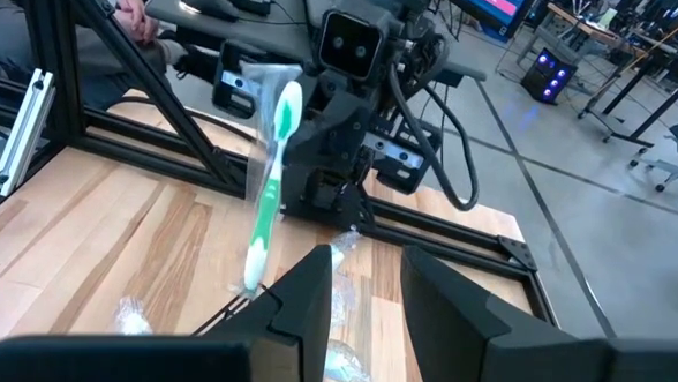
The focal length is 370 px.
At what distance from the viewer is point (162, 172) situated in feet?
1.712

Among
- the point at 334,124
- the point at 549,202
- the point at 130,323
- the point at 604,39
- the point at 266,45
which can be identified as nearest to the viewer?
the point at 334,124

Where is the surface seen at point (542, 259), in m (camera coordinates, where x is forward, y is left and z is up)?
(2.243, -1.214, -0.407)

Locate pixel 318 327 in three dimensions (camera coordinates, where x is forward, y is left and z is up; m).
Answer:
(0.079, 0.004, -0.029)

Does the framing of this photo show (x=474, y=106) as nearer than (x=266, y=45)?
No

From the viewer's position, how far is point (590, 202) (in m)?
3.029

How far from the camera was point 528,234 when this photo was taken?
237.7 centimetres

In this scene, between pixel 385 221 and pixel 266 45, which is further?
pixel 266 45

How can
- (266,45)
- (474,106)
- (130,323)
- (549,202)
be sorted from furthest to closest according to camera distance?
(474,106), (549,202), (266,45), (130,323)

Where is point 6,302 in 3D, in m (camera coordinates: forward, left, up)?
(0.342, 0.314, -0.106)

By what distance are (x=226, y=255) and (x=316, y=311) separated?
1.369ft

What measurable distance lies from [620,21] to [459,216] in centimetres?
527.2

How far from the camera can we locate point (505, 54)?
17.426ft

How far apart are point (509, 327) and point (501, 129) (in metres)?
3.778

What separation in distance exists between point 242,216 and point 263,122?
33.8 cm

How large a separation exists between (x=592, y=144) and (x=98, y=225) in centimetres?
473.1

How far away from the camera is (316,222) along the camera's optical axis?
0.558m

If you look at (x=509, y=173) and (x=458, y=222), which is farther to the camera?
(x=509, y=173)

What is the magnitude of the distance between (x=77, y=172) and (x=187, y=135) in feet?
0.498

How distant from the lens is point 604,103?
15.155 feet

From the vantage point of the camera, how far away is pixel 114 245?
0.422 meters

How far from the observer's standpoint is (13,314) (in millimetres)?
337

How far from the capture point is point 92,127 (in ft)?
1.750
